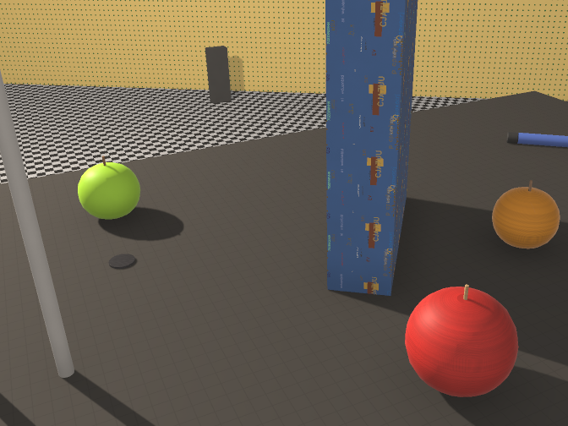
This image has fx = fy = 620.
closest between the marker near x=557, y=140 and the coin near x=122, y=261: the coin
point x=169, y=247 camera distance: 24 inches
sensor-to-point x=383, y=128 distance: 18 inches
Euclidean distance the coin near x=122, y=261 to the marker near x=557, y=140: 22 inches
deeper object, point x=423, y=265 vs point x=370, y=28: point x=423, y=265
